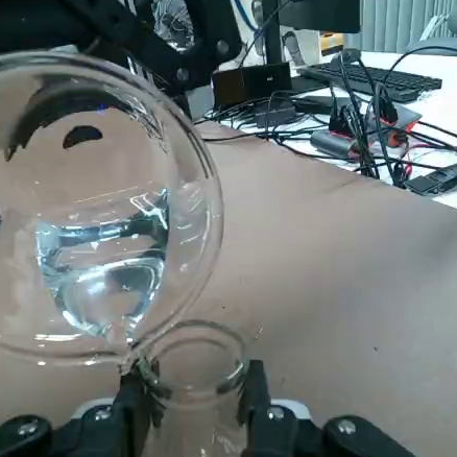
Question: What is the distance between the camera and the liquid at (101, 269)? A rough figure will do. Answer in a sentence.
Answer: From where the picture was taken, the liquid at (101, 269) is about 17cm away.

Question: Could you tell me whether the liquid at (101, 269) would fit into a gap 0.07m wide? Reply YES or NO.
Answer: YES

